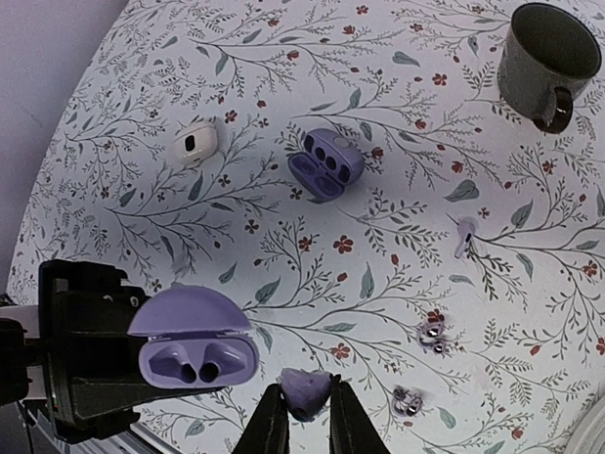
Measured from the camera, the farther of the spot at pixel (59, 131) and the spot at pixel (317, 109) is the spot at pixel (59, 131).
The distance from the camera to the spot at pixel (208, 140) is 34.4 centimeters.
Ranking the spot at pixel (368, 58) and the spot at pixel (75, 336) by depth, the farther comes out as the spot at pixel (368, 58).
